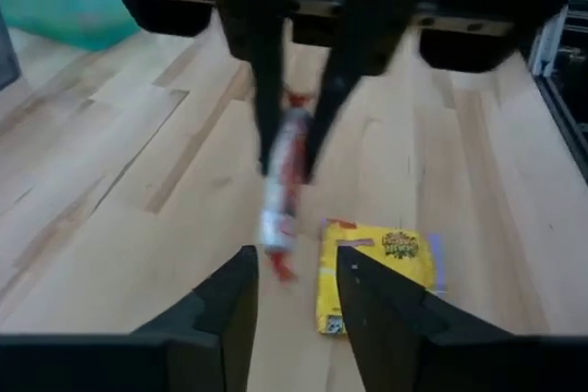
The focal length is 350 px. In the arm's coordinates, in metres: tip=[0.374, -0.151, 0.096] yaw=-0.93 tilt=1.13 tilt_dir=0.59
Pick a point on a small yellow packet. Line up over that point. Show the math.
Small yellow packet: at (397, 246)
Spot straight below the gripper: (266, 371)
Error right in the picture ≈ 0.082 m
Error up in the picture ≈ 0.073 m
Picture right, in the arm's axes = (cos(yaw), sin(yaw)) = (cos(-0.93), sin(-0.93)) = (0.598, -0.802)
Picture up, in the arm's axes = (-sin(yaw), cos(yaw)) = (0.802, 0.598)
Move = error right * picture right + error up * picture up = 0.082 * (0.598, -0.802) + 0.073 * (0.802, 0.598) = (0.108, -0.022) m
Goal = tip + move = (0.374, -0.151) + (0.108, -0.022) = (0.482, -0.173) m
Length of the move = sqrt(0.108^2 + (-0.022)^2) = 0.110 m
Lined up before moving (within 0.02 m)? 0.110 >= 0.02, so no
